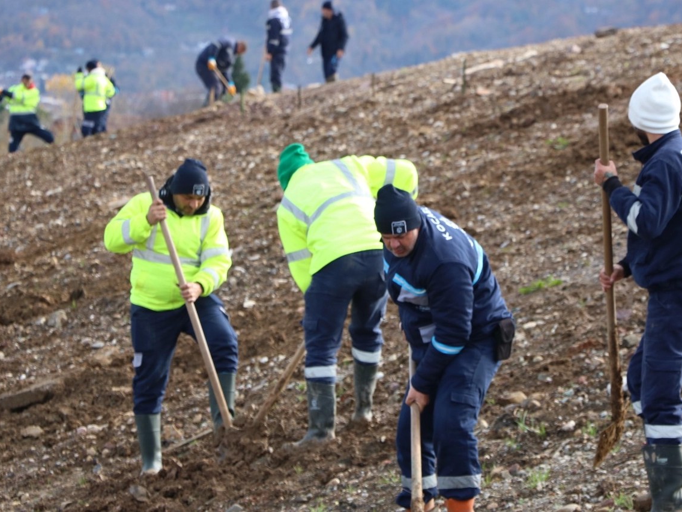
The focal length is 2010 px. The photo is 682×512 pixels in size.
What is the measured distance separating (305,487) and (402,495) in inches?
64.9

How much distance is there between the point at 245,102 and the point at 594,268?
55.2ft

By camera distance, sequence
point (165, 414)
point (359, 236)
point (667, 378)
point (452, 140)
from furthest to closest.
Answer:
point (452, 140) → point (165, 414) → point (359, 236) → point (667, 378)

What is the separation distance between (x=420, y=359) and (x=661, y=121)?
5.35 feet

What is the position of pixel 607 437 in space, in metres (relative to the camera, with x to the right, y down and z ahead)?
(1.25, 0.85, 9.40)

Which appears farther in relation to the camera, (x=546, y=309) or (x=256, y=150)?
(x=256, y=150)

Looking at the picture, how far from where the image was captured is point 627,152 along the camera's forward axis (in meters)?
18.3

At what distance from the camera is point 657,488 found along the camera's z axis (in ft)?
27.4

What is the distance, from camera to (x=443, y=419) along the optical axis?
28.2 ft

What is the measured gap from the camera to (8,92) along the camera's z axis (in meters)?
32.6

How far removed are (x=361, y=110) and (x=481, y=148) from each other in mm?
4813

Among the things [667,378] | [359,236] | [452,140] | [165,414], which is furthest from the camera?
[452,140]

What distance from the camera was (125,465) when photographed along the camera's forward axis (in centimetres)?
1246

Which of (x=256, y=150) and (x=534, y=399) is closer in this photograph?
(x=534, y=399)

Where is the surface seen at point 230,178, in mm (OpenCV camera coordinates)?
(-1274, -894, 23086)

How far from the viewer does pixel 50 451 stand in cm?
1327

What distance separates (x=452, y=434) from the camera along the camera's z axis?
337 inches

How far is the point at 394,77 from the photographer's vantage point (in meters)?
30.2

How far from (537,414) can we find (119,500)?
2.37 metres

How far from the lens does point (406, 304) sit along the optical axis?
354 inches

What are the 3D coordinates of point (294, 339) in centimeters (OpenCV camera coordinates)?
(-35, 63, 1515)

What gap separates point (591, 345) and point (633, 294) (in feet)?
4.12

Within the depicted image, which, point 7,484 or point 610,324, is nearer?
point 610,324
